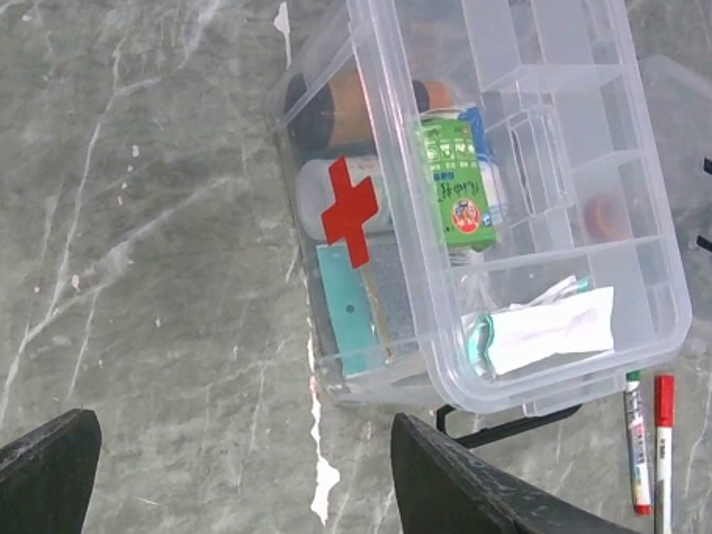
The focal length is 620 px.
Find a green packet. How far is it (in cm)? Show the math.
Location: (462, 199)
Endpoints: (445, 117), (471, 246)
Apparent size = √((471 − 445)² + (246 − 117)²) = 132 px
Physical size ≈ 5.8 cm
Depth = focal length × physical size ÷ apparent size = 620 × 5.8 ÷ 132 = 27.2 cm
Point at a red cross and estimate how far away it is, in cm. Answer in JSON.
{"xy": [343, 221], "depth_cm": 32.7}
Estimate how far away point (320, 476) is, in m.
0.37
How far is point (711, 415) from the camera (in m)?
0.51
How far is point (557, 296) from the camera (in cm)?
29.6
